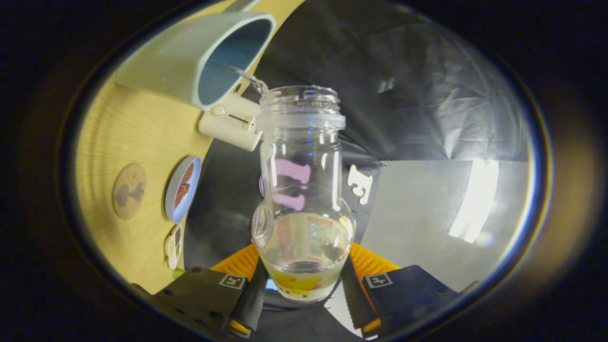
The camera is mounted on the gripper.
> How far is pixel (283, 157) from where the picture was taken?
About 71 mm
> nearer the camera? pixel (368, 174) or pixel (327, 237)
Pixel (327, 237)
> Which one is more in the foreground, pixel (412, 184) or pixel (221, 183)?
Pixel (221, 183)
